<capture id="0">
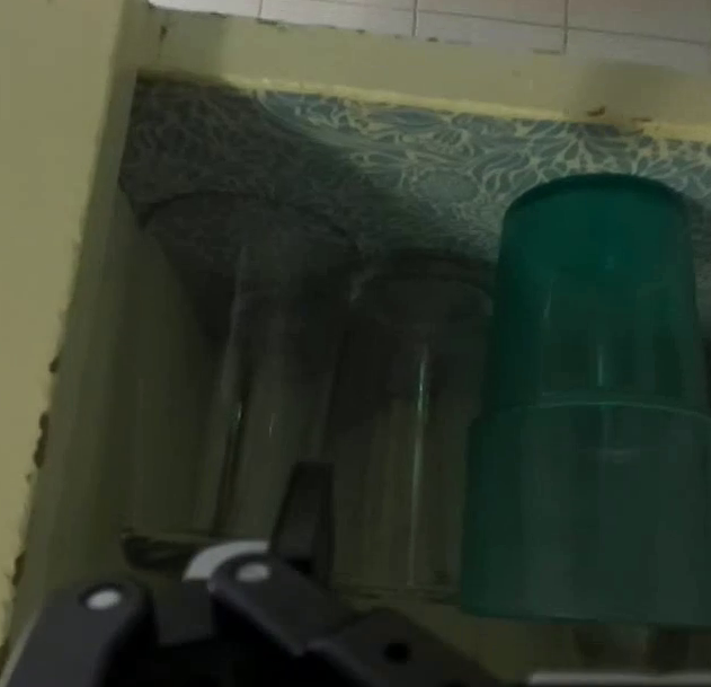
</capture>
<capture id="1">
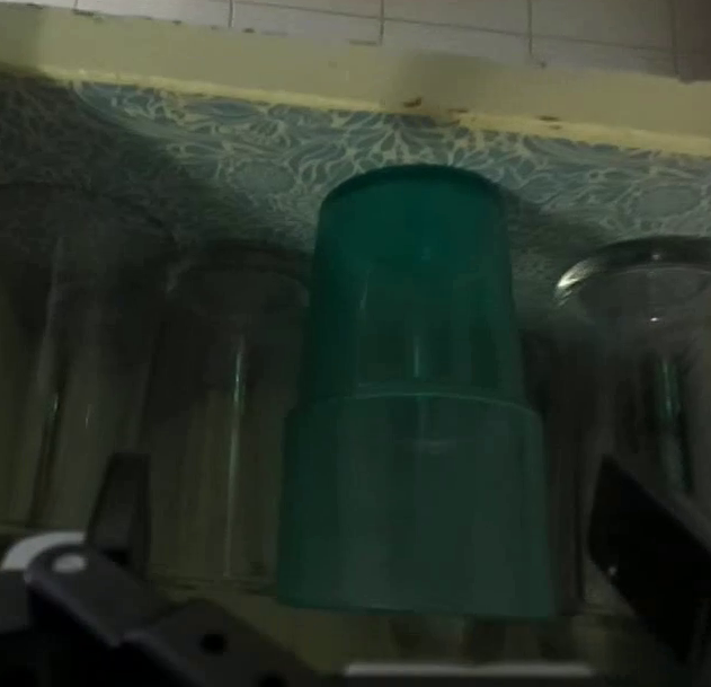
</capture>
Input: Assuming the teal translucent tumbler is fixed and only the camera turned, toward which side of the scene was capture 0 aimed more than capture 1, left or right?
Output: Left.
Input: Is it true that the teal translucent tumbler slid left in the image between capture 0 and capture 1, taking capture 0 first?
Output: Yes.
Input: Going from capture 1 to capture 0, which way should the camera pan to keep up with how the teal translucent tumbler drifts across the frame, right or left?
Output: Right.
